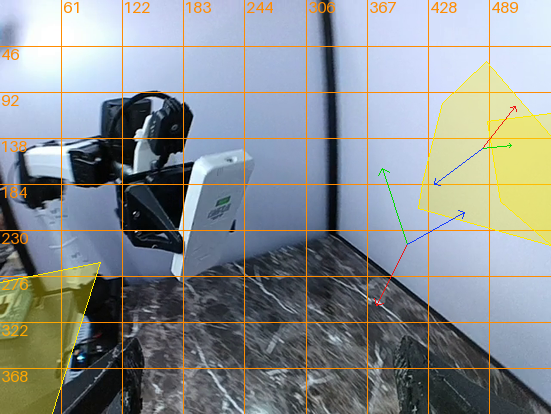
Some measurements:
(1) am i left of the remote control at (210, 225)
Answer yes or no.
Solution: no
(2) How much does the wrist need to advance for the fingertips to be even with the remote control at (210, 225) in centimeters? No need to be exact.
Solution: 17 centimeters or so.
